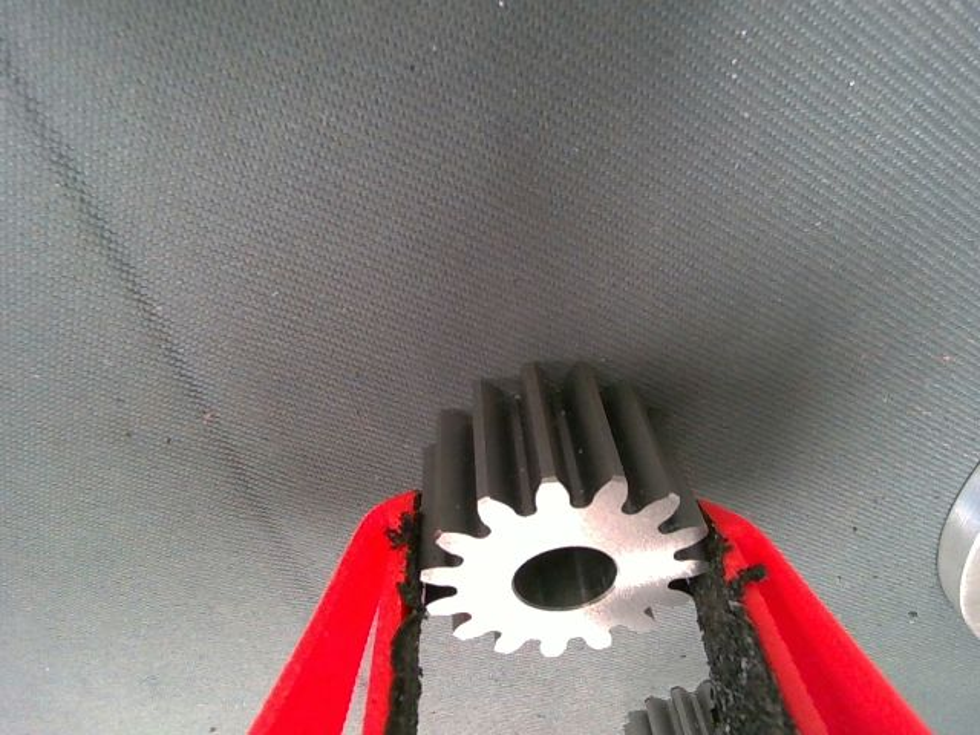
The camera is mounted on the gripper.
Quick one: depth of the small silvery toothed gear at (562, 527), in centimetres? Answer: The distance from the camera to the small silvery toothed gear at (562, 527) is 7.7 centimetres.
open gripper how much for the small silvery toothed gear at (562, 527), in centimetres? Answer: Measured across, the small silvery toothed gear at (562, 527) comes to 4.0 centimetres.
